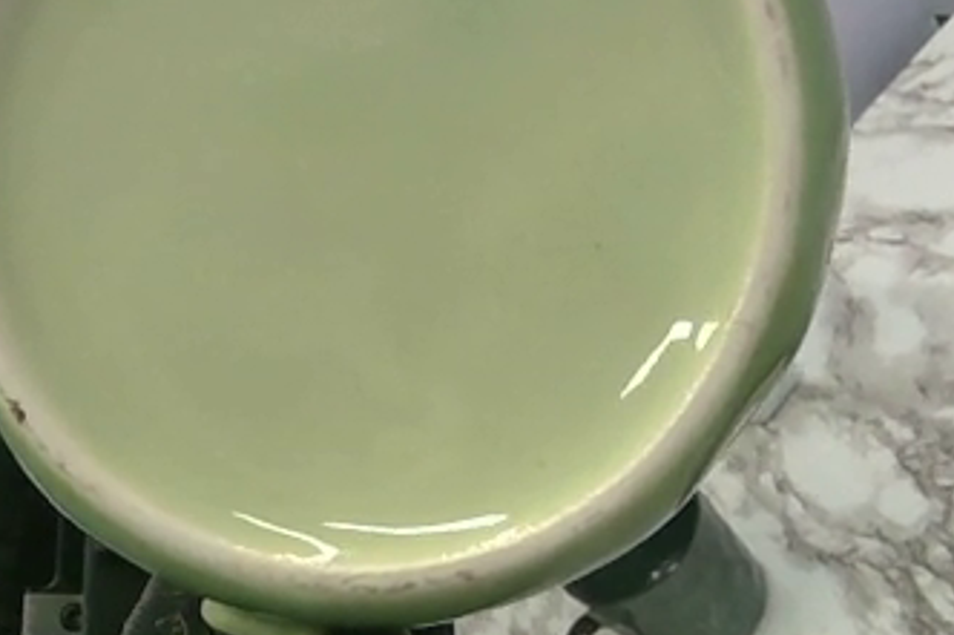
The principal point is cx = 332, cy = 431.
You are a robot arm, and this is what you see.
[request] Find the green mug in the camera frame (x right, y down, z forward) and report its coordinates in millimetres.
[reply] (4, -26, 90)
